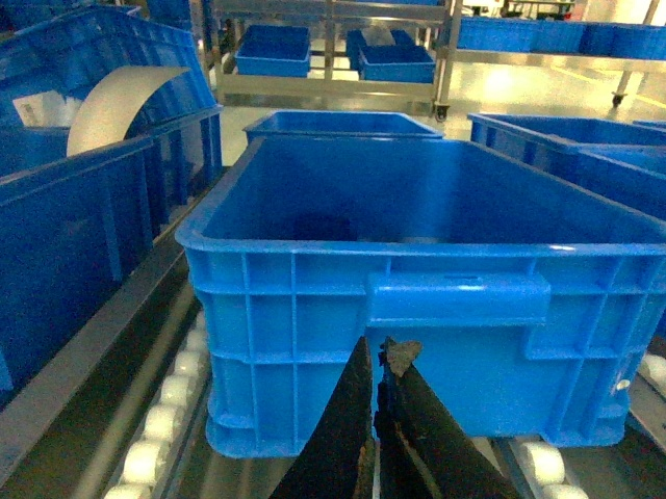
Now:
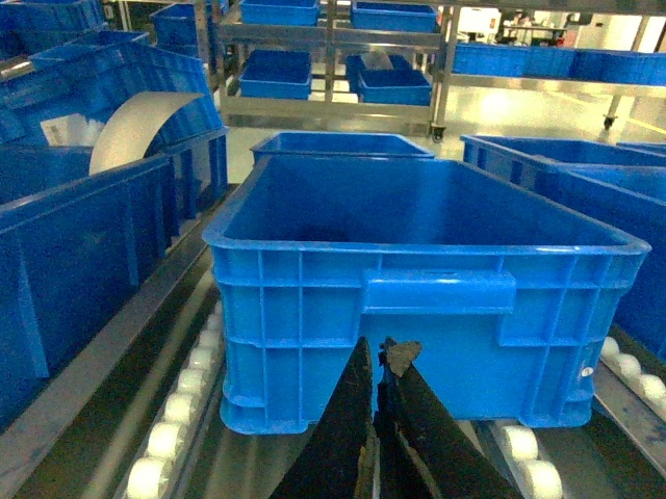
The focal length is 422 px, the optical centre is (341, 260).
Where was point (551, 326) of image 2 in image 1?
[586, 337]
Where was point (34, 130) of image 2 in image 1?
[7, 109]
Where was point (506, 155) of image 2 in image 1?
[518, 135]
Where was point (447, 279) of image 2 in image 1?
[469, 285]
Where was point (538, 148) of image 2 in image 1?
[550, 127]
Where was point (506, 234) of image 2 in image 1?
[524, 223]
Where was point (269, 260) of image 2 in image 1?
[255, 264]
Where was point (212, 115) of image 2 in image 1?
[204, 93]
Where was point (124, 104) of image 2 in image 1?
[102, 80]
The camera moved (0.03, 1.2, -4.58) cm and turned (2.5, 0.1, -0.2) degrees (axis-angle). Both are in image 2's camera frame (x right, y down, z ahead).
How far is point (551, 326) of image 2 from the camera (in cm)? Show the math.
In image 1: (586, 337)
Lens distortion: small
With the camera's turn undone = (586, 337) rotated by (-2.5, -0.1, 0.2) degrees = (587, 357)
Disparity in x = 587 - 551 = 36 px
Pixels from centre = 587 - 341 = 246 px
Depth = (focal length × move right - pixels from centre × move ahead) / disparity = (422 × 0.03 - 246 × (-4.58)) / 36 = (12.66 - (-1126.68)) / 36 = 1139.34 / 36 = 31.6 cm
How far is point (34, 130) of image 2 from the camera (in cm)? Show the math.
In image 1: (7, 109)
Lens distortion: small
With the camera's turn undone = (7, 109) rotated by (-2.5, -0.1, 0.2) degrees = (11, 128)
Disparity in x = 11 - 34 = -23 px
Pixels from centre = 11 - 341 = -330 px
Depth = (focal length × move right - pixels from centre × move ahead) / disparity = (422 × 0.03 - (-330) × (-4.58)) / (-23) = (12.66 - 1511.4) / (-23) = -1498.74 / (-23) = 65.2 cm
